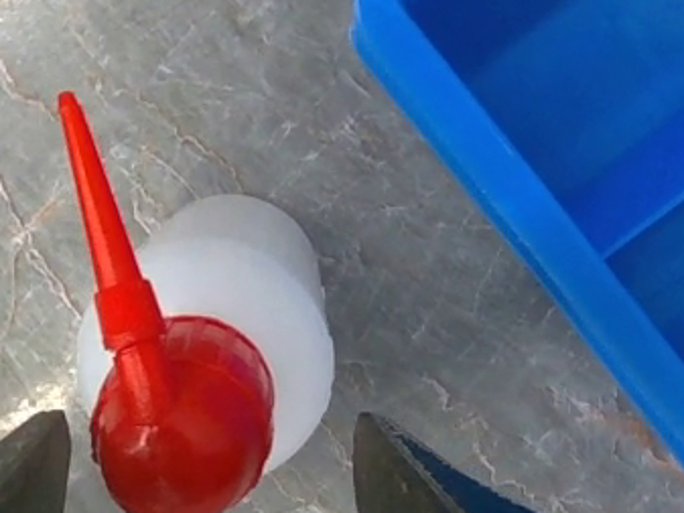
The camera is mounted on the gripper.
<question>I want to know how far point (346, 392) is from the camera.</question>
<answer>Roughly 279 mm.</answer>
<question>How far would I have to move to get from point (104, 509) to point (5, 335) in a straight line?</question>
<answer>Looks like 76 mm.</answer>
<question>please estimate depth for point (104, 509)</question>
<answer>Approximately 282 mm.</answer>
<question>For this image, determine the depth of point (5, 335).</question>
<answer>Close to 267 mm.</answer>
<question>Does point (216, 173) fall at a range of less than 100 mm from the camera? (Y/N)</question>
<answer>N.</answer>
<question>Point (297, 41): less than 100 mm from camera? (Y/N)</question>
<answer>N.</answer>
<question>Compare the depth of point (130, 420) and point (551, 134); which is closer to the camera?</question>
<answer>The nearer one is point (130, 420).</answer>
